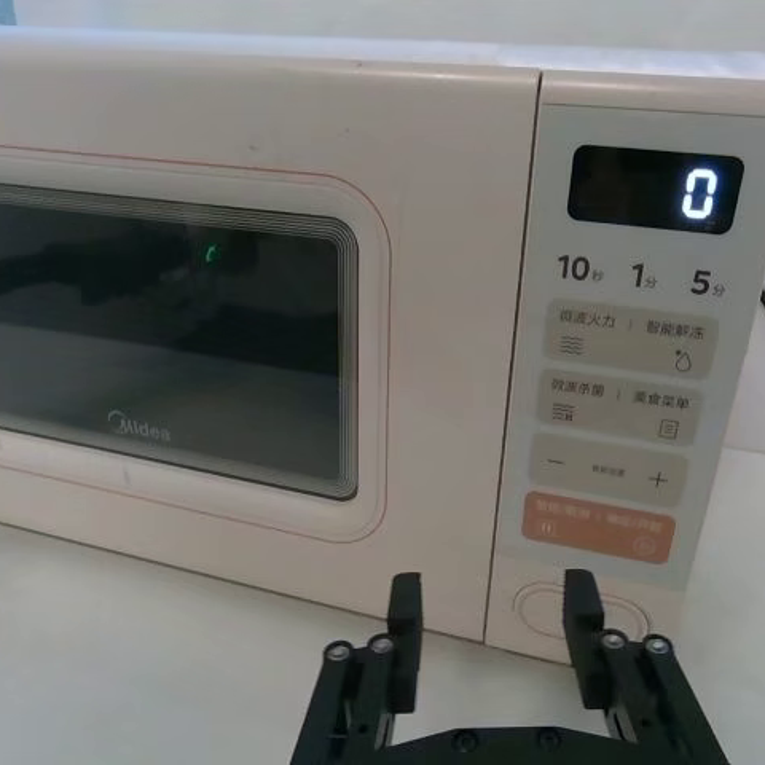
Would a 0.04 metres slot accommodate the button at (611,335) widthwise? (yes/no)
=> yes
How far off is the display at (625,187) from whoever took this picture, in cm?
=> 20.6 centimetres
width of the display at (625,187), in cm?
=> 2.3 centimetres
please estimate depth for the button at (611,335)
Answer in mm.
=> 224 millimetres
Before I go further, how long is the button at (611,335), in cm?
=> 5.9 centimetres
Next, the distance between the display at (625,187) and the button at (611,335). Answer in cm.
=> 5.1 centimetres
